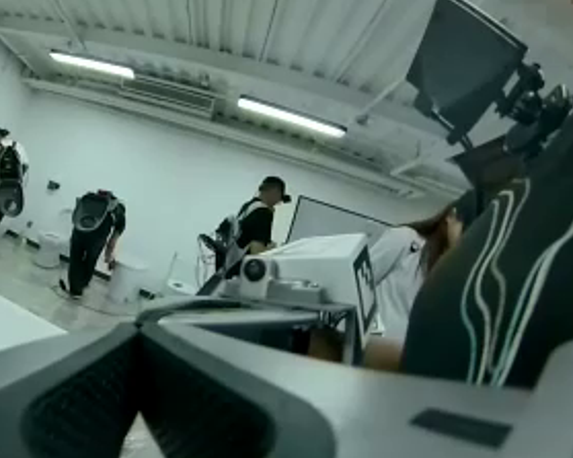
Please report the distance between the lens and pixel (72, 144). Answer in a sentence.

It's roughly 11.5ft from the lens.

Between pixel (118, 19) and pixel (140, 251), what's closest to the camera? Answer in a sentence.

That's pixel (118, 19).

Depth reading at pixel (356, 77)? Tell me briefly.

About 9.5ft.

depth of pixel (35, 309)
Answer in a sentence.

That's 6.2ft.

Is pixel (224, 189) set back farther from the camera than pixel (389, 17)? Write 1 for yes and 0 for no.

1

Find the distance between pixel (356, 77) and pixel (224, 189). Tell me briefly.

7.1ft

